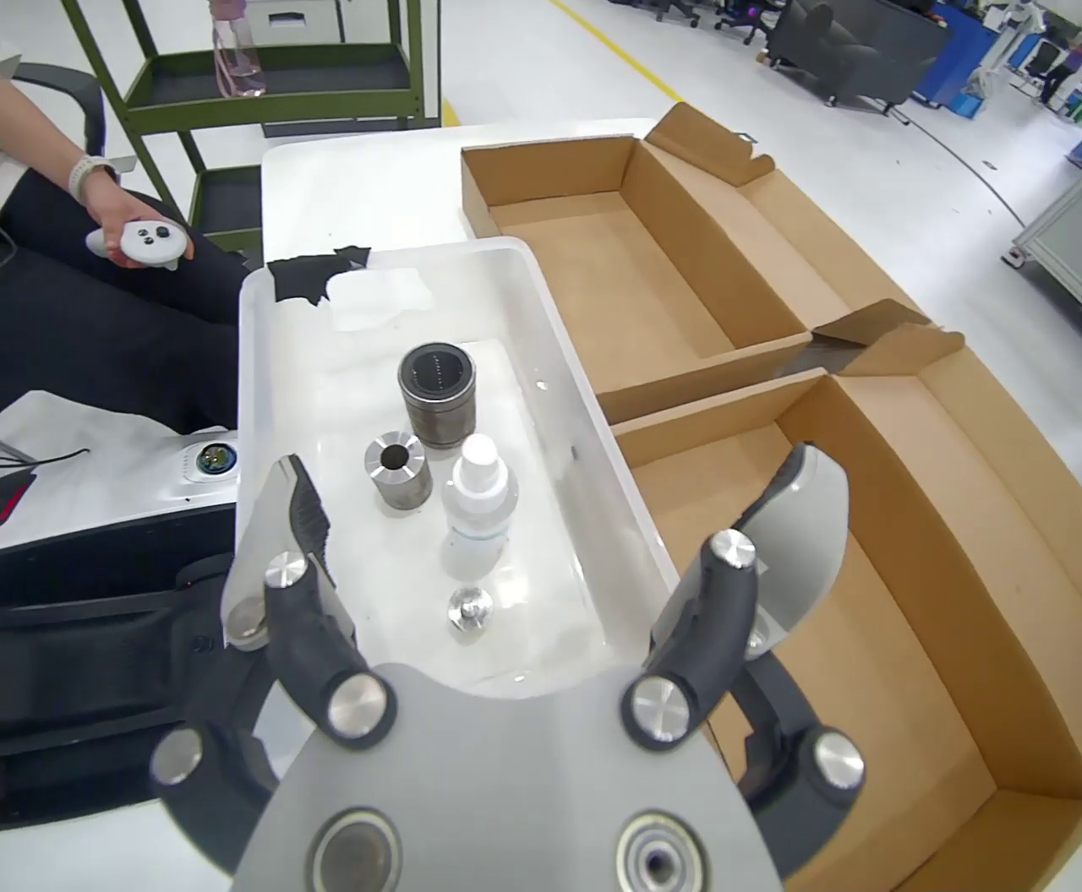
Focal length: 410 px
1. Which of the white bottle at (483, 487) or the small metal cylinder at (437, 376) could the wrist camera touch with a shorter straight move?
the white bottle
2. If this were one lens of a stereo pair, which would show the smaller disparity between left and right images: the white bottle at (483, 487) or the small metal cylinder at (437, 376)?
the small metal cylinder
